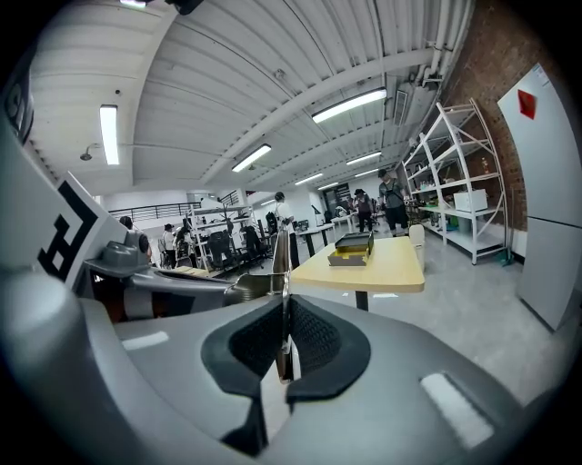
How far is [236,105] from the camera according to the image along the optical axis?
17.395 ft

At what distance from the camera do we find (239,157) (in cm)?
1036.1

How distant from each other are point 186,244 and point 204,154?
6.757 meters

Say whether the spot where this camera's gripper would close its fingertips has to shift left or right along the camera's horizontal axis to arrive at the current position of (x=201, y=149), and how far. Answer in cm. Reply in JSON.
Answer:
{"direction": "left", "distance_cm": 600.2}

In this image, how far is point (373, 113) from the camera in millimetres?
7420

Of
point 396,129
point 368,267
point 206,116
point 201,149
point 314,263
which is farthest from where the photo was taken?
point 396,129

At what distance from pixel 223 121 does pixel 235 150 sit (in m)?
2.381

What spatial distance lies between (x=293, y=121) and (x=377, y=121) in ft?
23.465

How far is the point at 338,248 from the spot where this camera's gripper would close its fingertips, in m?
2.659

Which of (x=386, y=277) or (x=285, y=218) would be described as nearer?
(x=386, y=277)

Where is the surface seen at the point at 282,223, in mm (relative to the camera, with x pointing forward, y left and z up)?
(7541, 401, 308)

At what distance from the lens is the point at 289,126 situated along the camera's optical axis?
8043mm

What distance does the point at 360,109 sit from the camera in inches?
273.60

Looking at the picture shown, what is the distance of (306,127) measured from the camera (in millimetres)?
8492

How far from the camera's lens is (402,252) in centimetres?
191.6

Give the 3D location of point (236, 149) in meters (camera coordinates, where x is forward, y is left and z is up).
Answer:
(8.278, 3.572, 5.437)

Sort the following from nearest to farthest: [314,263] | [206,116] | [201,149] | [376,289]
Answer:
[376,289]
[314,263]
[206,116]
[201,149]

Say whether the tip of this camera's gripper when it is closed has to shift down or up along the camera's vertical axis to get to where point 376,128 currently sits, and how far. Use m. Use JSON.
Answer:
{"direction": "up", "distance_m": 8.494}

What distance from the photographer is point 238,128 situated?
704.9 cm

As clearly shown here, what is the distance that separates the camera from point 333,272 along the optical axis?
2048mm

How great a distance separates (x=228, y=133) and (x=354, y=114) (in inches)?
338.04

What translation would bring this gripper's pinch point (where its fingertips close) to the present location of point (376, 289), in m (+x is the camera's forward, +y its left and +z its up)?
(1.290, -1.021, -0.651)

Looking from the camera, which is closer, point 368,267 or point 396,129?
point 368,267

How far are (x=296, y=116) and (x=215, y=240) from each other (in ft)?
32.390

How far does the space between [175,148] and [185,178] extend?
4.564 m

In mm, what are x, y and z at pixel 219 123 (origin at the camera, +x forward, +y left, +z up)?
(6085, 3902, 5947)

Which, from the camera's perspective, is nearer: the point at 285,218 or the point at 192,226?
the point at 285,218
